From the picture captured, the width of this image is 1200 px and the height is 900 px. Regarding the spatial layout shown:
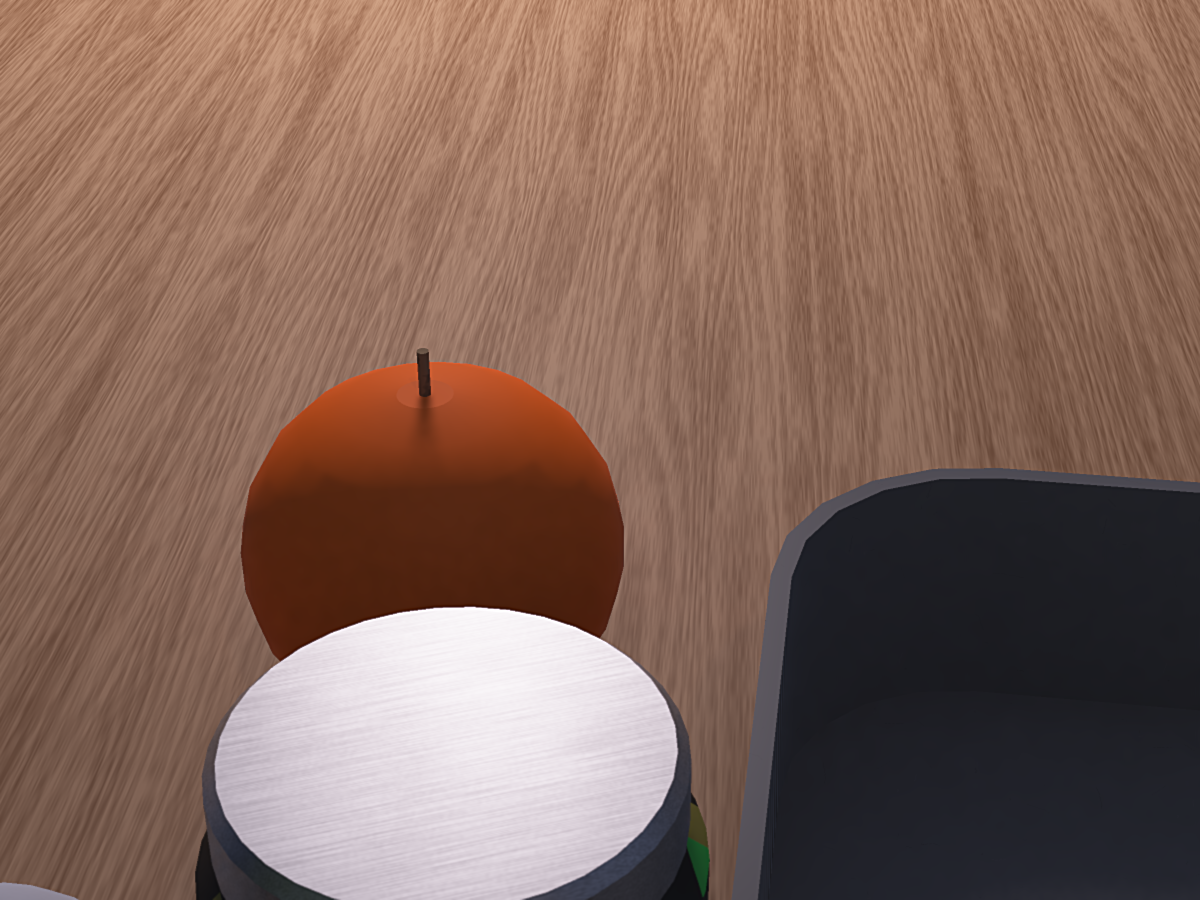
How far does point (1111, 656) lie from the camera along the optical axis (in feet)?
1.393

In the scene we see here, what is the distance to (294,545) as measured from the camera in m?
0.390

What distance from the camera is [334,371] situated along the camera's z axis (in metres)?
0.567

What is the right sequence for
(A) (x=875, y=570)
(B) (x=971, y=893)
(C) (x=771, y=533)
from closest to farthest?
(B) (x=971, y=893)
(A) (x=875, y=570)
(C) (x=771, y=533)

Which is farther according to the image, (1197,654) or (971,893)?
(1197,654)

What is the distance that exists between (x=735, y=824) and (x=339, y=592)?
96 mm

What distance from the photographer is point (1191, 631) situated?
418 mm

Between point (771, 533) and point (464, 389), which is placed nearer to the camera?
point (464, 389)

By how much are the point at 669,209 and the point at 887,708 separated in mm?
273

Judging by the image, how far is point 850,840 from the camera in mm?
394

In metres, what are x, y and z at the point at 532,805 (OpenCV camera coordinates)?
(-0.009, 0.048, 0.261)

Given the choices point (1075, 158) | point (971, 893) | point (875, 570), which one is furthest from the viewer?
point (1075, 158)

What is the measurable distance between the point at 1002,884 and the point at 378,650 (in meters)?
0.157

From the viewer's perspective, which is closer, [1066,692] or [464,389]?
[464,389]

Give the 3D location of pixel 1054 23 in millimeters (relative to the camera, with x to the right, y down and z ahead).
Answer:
(192, -180, 818)

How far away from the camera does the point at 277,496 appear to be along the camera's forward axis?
396 millimetres

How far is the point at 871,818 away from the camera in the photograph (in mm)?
400

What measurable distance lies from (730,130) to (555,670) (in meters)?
0.464

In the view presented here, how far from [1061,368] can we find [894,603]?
173mm

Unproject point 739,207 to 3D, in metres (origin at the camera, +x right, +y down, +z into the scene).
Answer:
(0.048, -0.083, 0.662)

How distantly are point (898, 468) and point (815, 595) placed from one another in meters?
0.129

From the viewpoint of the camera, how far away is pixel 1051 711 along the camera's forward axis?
42.9 centimetres

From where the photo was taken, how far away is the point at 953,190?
0.673 meters
